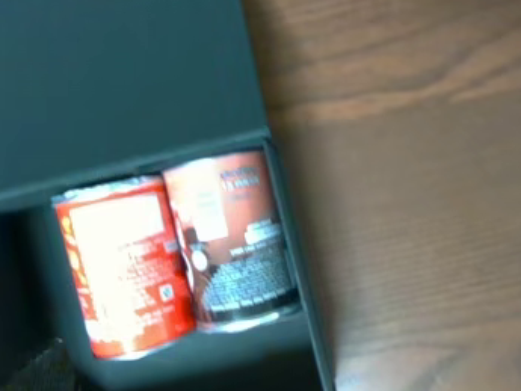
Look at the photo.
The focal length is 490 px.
- Imagine showing someone this image flipped left-to-right; which object would they see farther left, the brown can located at (219, 187) or the red can located at (115, 219)?
- the brown can
- If the image were flipped top-to-bottom, would the red can located at (115, 219) lie to the right or left of the brown can located at (219, 187)?
- left
